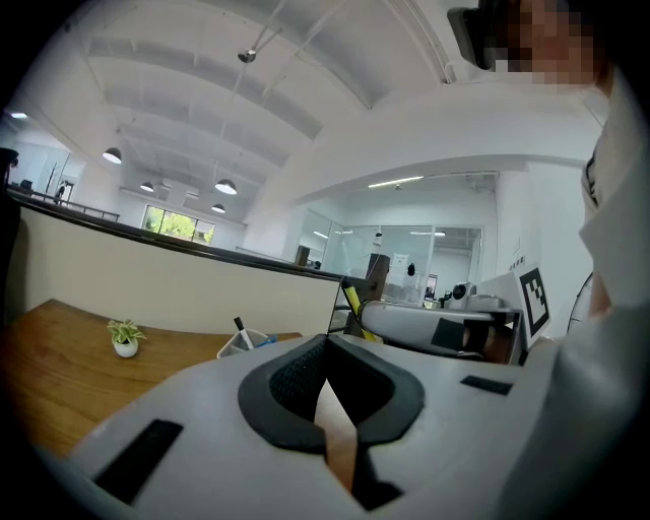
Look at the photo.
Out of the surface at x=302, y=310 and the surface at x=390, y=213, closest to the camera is the surface at x=302, y=310.
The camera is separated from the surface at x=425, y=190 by 2.8 m.
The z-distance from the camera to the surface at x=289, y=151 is 3.4 m.
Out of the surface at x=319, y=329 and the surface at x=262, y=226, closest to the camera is the surface at x=319, y=329.
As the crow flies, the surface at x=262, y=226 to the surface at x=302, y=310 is 4.2 m.
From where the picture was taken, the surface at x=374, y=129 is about 1.7 m away.
